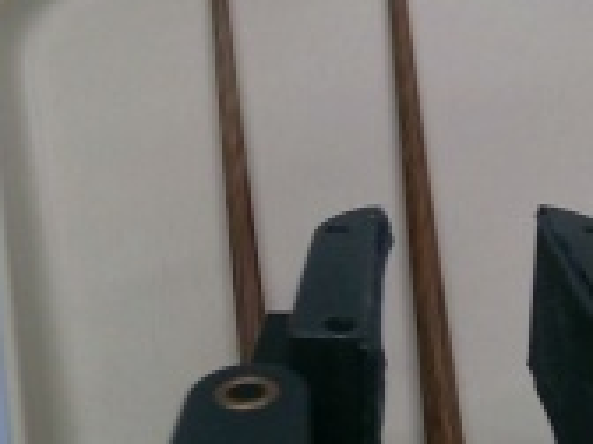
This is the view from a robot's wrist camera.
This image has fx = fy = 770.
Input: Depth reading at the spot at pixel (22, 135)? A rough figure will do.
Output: Close to 189 millimeters.
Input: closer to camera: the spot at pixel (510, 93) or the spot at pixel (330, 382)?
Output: the spot at pixel (330, 382)
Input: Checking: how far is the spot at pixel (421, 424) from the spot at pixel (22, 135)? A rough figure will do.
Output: Roughly 115 millimeters.
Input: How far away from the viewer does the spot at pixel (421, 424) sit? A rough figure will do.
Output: About 145 millimeters from the camera.
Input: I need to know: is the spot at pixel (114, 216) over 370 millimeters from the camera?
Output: nope
